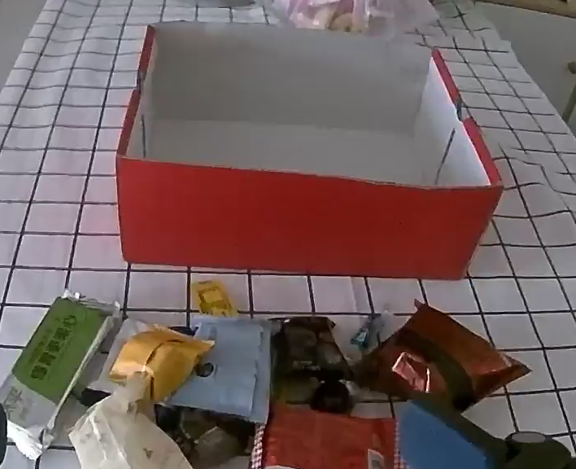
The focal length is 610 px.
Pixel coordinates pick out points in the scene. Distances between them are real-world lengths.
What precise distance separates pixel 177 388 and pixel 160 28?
0.34m

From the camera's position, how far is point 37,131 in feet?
1.86

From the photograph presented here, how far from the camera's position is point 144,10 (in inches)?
30.90

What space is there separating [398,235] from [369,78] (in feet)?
0.68

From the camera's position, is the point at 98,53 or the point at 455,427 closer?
the point at 455,427

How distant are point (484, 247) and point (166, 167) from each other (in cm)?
30.0

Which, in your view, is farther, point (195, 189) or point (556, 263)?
point (556, 263)

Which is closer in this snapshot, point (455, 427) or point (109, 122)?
point (455, 427)

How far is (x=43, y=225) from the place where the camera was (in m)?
0.48

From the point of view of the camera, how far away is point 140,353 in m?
0.36

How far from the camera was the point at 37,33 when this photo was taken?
701 mm

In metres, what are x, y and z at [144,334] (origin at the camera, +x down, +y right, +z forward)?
(0.064, -0.092, 0.380)

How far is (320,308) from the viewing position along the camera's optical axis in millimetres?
462

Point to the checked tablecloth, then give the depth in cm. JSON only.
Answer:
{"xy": [17, 168], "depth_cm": 52.7}

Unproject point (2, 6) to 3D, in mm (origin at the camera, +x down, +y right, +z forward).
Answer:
(-339, -404, 773)

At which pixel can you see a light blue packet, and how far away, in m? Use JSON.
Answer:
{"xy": [231, 368], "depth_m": 0.372}

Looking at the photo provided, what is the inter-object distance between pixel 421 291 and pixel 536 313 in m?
0.11

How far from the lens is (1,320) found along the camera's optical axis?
1.344 feet

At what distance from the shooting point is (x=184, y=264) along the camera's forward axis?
0.47m
